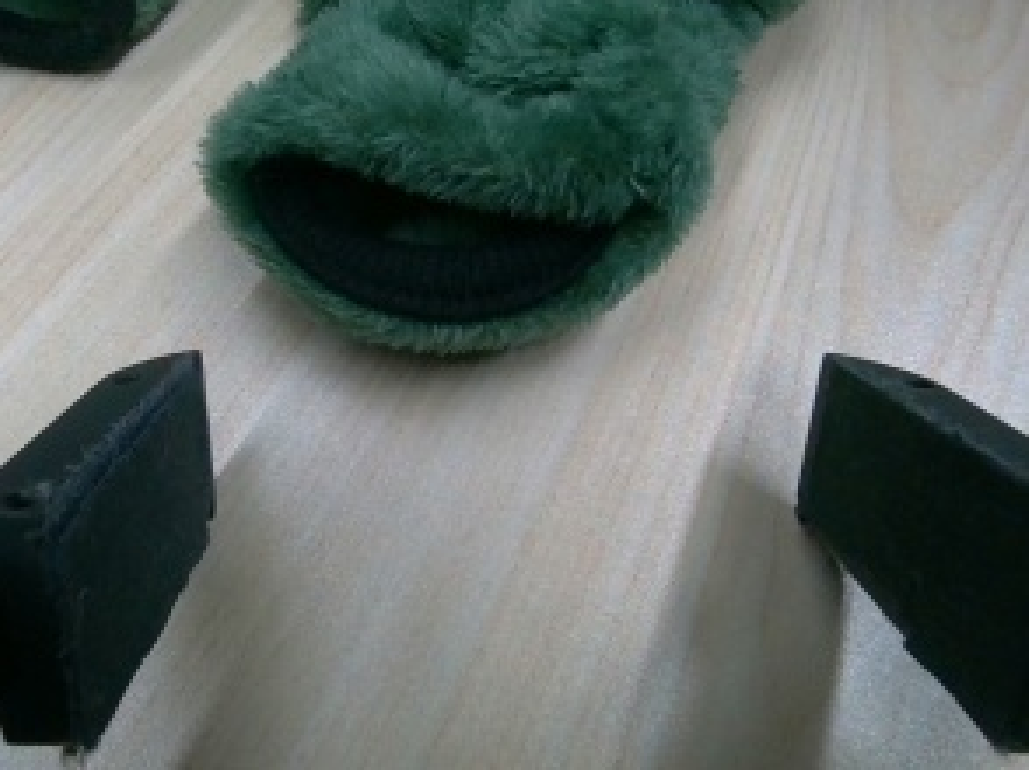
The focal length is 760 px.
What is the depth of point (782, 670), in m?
0.094
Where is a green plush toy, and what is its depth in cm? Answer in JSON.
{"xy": [460, 166], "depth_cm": 9.3}
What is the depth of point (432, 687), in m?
0.093
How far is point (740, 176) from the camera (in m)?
0.131
